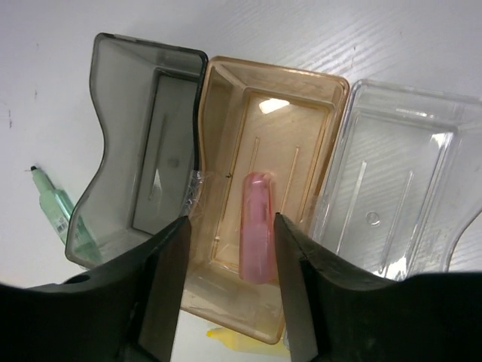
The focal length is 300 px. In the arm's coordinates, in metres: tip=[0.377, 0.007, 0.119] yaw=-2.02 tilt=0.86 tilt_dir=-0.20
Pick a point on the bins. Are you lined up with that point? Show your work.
Bins: pixel (120, 113)
Spot straight below the gripper: (259, 206)
Offset right in the picture ≈ -0.105 m
Offset up in the picture ≈ 0.069 m
Picture right, in the arm's axes = (cos(yaw), sin(yaw)) = (cos(-2.02), sin(-2.02)) = (-0.434, -0.901)
Picture up, in the arm's axes = (-sin(yaw), cos(yaw)) = (0.901, -0.434)
Move = offset right × picture right + offset up × picture up = -0.105 × (-0.434, -0.901) + 0.069 × (0.901, -0.434) = (0.108, 0.065) m
New position = tip + move = (0.377, 0.007) + (0.108, 0.065) = (0.485, 0.072) m
Distance to move = √(0.108² + 0.065²) = 0.126 m
Lined up (within 0.02 m)? 0.126 ≥ 0.02, so no
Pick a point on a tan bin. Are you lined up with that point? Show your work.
Tan bin: pixel (301, 83)
Spot straight below the gripper: (259, 206)
Offset right in the picture ≈ 0.031 m
Offset up in the picture ≈ 0.075 m
Picture right, in the arm's axes = (cos(yaw), sin(yaw)) = (cos(-2.02), sin(-2.02)) = (-0.434, -0.901)
Picture up, in the arm's axes = (-sin(yaw), cos(yaw)) = (0.901, -0.434)
Move = offset right × picture right + offset up × picture up = 0.031 × (-0.434, -0.901) + 0.075 × (0.901, -0.434) = (0.054, -0.060) m
New position = tip + move = (0.377, 0.007) + (0.054, -0.060) = (0.431, -0.053) m
Distance to move = √(0.054² + (-0.060)²) = 0.081 m
Lined up (within 0.02 m)? 0.081 ≥ 0.02, so no
